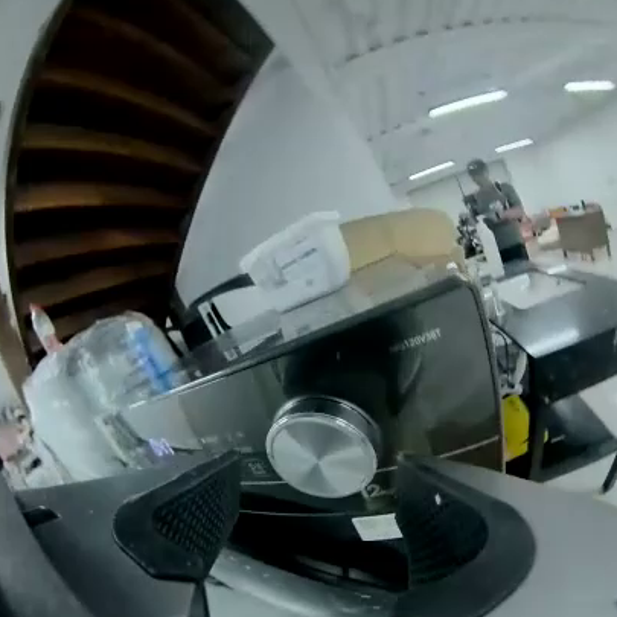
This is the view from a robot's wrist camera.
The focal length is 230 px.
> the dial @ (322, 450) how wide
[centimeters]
6 cm
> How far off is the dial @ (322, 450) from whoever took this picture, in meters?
0.11 m
